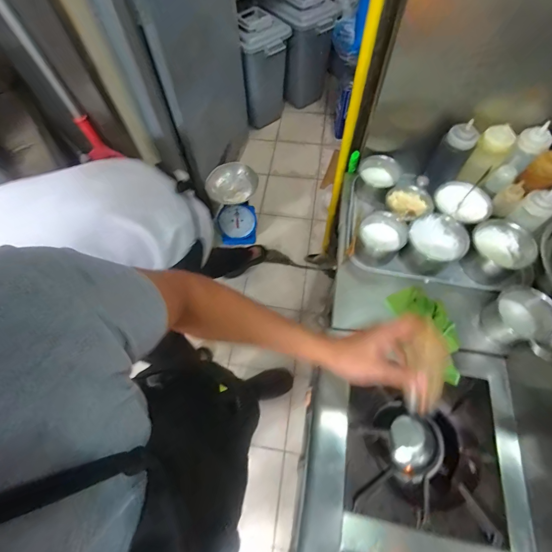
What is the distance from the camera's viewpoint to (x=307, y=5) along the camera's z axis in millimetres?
1744

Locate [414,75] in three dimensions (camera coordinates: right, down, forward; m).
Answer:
(0.334, -0.489, 0.773)

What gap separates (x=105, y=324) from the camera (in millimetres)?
201

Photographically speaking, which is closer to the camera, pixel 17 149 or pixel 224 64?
pixel 17 149

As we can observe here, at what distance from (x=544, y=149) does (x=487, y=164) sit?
0.110 m

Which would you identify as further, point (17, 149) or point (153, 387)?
point (17, 149)

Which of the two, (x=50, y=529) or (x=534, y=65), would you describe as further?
(x=534, y=65)

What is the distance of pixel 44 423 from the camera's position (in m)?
0.160

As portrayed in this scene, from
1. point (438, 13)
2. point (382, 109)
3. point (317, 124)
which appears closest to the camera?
point (438, 13)

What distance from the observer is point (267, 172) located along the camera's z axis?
1.981 meters

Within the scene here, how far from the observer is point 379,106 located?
0.845m

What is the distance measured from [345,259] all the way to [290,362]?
0.732 metres

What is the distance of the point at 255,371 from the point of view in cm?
143.6

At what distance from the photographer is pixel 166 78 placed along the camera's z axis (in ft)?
4.337

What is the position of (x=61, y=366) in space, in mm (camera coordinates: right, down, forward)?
(-113, 47, 166)

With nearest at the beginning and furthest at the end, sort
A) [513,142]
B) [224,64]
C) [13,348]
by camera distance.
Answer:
[13,348] → [513,142] → [224,64]

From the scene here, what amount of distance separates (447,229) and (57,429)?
0.875 m

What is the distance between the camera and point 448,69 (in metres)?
0.752

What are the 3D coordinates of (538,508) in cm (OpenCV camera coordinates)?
(45.8, 40.5, 59.8)

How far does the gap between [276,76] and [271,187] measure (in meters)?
0.708

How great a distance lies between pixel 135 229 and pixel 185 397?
326 mm

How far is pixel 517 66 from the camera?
71.7 cm

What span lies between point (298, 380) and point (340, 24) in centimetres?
191.5
